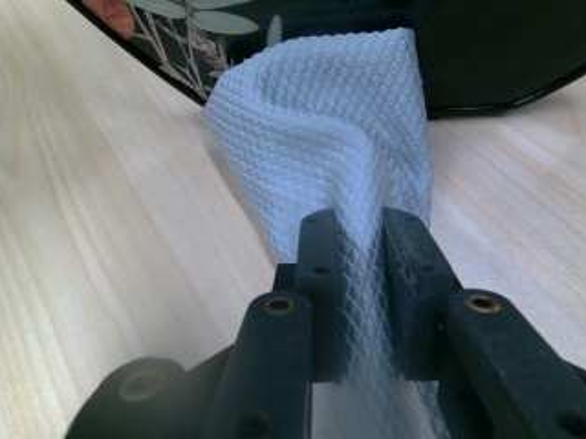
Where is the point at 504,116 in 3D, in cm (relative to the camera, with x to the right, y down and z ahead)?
(7.3, -3.6, 13.2)

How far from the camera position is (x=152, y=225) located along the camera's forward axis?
144 millimetres

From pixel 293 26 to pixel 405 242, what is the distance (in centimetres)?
5.7

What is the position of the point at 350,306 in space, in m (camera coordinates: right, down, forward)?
(0.013, 0.019, 0.086)

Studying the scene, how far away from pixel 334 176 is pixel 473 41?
0.057 metres

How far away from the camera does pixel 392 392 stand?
0.268 feet

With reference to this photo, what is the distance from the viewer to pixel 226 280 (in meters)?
0.130

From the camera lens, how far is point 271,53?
3.81 inches

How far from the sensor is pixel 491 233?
4.61 inches

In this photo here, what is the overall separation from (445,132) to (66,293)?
0.141m

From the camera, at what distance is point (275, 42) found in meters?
0.098

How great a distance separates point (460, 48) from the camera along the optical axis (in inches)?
4.30

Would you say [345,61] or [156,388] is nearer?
[156,388]

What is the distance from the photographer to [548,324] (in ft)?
0.342

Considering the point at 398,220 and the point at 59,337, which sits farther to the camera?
the point at 59,337

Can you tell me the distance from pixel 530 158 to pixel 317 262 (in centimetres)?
9.1

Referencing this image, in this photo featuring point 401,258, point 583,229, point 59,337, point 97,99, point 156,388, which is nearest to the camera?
point 156,388
